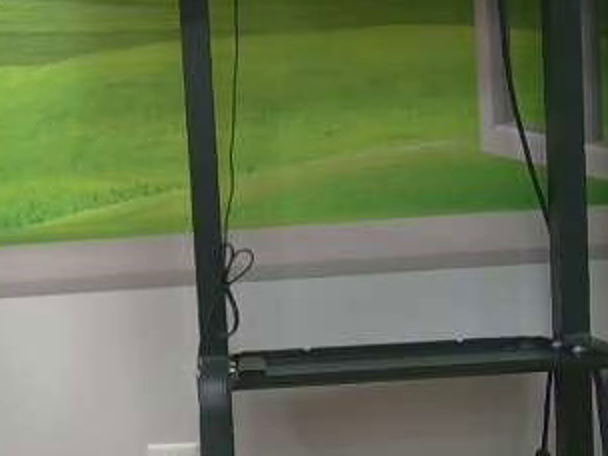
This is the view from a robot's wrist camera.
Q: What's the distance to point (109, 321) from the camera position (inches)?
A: 49.0 inches
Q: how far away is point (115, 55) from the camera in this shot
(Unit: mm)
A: 1258 millimeters
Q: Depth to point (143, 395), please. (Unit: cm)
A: 124.3 centimeters
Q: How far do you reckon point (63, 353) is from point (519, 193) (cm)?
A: 77.0 centimeters
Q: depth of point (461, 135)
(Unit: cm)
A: 127.8 centimeters
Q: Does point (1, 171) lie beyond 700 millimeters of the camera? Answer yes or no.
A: yes
